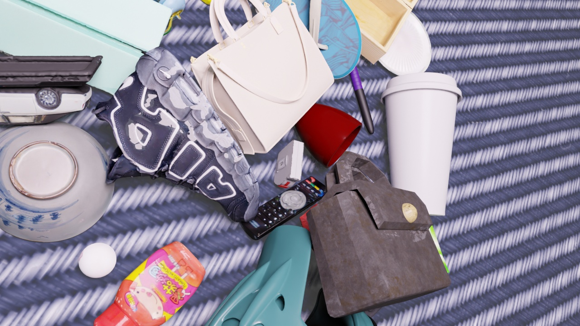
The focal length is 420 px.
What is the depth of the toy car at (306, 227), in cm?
61.8
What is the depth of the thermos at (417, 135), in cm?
69.4
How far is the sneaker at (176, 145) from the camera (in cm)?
51.8
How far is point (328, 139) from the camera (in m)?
0.61
